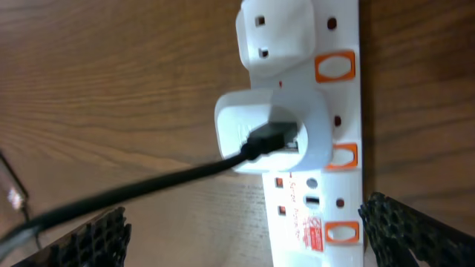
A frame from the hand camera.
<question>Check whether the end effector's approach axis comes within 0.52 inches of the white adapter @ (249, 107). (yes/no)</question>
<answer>no</answer>
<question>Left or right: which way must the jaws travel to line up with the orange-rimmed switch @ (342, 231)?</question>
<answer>The orange-rimmed switch @ (342, 231)? right.</answer>
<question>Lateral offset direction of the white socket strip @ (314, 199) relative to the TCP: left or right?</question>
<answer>Right, judging by the image.</answer>
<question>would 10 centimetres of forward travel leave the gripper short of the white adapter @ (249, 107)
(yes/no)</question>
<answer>no</answer>
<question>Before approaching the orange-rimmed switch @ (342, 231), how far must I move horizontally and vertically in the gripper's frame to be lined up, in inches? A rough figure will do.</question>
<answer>Go 3 inches right and 2 inches down.</answer>
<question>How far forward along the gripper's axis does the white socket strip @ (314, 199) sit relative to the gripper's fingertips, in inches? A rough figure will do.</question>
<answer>2 inches from the fingertips.</answer>
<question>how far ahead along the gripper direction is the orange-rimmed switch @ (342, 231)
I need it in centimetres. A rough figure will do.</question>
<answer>I'd say 5 centimetres.</answer>
